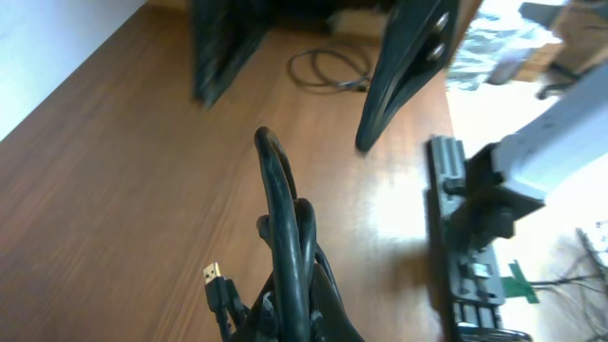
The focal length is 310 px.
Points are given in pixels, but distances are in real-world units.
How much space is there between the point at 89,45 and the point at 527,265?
1.817 m

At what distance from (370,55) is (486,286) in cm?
57.1

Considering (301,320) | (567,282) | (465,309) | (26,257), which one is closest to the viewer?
(301,320)

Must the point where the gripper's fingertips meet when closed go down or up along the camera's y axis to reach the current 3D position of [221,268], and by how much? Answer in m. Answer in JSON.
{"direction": "down", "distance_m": 0.099}

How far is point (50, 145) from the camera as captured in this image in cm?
52.5

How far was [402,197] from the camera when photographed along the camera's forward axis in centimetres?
51.4

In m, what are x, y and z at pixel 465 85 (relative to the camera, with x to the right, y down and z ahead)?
(1.060, -0.569, 2.013)

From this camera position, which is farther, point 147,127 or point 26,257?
point 147,127

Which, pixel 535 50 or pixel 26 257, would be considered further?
pixel 535 50

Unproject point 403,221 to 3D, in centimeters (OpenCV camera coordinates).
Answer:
(15.6, 7.9, 48.6)

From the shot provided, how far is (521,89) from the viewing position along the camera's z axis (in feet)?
6.901

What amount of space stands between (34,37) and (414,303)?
777 mm

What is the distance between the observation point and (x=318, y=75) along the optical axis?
0.696 m

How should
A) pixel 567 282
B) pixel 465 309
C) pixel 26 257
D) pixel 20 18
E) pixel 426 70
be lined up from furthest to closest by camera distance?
1. pixel 567 282
2. pixel 20 18
3. pixel 26 257
4. pixel 465 309
5. pixel 426 70

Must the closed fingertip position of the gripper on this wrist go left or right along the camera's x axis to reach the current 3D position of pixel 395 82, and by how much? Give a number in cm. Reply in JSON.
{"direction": "right", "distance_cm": 4.1}

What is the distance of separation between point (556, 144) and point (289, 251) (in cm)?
32.4

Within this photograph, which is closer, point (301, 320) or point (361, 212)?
point (301, 320)

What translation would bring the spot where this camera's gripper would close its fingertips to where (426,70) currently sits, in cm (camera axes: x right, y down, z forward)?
(6.5, -8.7, 6.6)

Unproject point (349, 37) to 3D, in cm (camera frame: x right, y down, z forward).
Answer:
(11.6, -35.1, 80.4)

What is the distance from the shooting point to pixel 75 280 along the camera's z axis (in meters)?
0.398

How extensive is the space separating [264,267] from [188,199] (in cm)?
16.4

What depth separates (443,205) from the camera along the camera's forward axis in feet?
1.556

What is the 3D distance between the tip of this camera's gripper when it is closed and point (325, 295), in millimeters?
25

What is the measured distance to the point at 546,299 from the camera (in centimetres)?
131.4

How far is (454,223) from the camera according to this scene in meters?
0.443

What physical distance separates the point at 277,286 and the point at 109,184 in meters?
0.518

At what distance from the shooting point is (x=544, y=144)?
0.962ft
